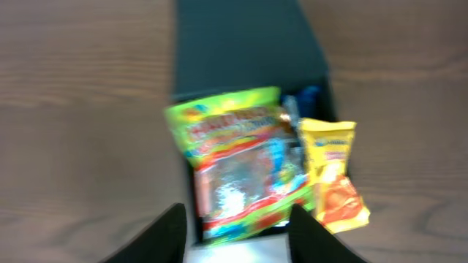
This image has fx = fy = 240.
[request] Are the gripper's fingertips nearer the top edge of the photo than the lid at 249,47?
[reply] no
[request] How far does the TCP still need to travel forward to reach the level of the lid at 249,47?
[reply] 28.0 cm
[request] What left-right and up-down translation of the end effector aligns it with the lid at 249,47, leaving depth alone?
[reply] right 2.0 cm, up 3.2 cm
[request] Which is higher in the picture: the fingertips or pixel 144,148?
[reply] pixel 144,148
